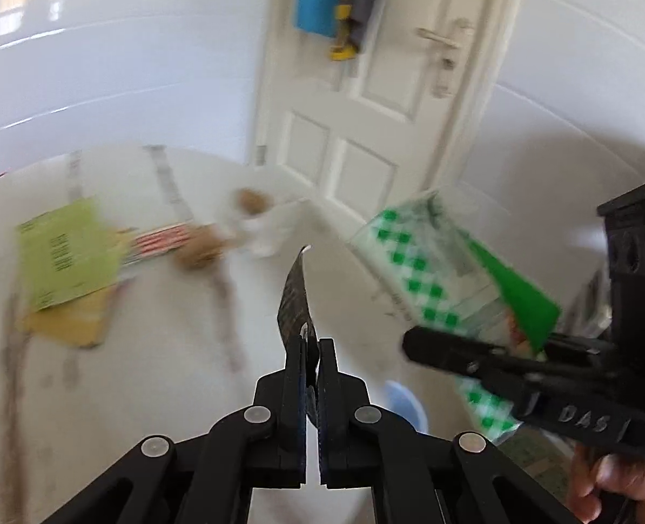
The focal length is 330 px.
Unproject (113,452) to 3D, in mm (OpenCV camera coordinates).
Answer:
(-141, 130, 174)

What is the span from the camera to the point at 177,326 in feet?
0.874

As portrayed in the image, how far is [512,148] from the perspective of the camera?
0.780 metres

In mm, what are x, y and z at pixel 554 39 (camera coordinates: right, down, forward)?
(575, -542, 563)

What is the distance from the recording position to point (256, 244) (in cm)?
35.0

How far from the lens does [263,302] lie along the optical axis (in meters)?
0.301

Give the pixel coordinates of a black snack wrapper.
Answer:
[294, 301]

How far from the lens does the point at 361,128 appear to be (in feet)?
3.745

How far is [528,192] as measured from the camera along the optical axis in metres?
0.794

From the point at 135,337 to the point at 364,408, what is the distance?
23.6cm

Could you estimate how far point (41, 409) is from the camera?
17.7cm

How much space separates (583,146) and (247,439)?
3.039 feet

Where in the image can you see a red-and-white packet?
[160, 239]

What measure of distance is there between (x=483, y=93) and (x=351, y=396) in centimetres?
93.9

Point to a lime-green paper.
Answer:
[63,253]

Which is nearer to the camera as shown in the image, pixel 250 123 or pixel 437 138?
pixel 437 138

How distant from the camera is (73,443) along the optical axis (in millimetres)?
168

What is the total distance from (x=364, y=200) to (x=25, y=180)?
42.38 inches

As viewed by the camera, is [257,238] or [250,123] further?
[250,123]

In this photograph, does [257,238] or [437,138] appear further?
[437,138]

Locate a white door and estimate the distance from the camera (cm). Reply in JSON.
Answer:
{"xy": [388, 100], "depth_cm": 101.7}
